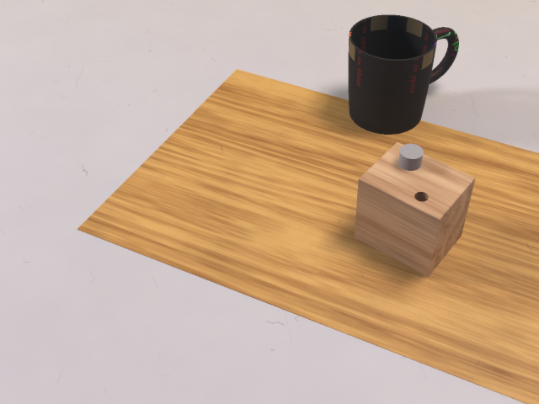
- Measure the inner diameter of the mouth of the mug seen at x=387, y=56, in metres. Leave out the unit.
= 0.069
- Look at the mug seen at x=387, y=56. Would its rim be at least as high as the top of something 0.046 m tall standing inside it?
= yes
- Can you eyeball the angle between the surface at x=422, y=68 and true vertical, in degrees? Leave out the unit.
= 1
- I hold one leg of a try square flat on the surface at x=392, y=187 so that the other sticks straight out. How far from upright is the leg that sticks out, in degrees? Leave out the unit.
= 0
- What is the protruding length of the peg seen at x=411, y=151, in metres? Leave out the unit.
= 0.011
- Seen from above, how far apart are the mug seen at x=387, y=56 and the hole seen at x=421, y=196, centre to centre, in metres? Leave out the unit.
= 0.169
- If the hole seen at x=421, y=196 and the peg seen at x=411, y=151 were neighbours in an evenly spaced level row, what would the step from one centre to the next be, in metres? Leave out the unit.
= 0.033
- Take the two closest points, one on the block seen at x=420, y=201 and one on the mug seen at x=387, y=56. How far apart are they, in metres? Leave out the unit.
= 0.077
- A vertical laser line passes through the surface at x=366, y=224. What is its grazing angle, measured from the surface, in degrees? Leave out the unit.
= 0
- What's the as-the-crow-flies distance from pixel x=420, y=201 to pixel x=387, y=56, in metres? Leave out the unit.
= 0.208
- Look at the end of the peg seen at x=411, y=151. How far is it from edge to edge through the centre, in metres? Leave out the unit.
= 0.016
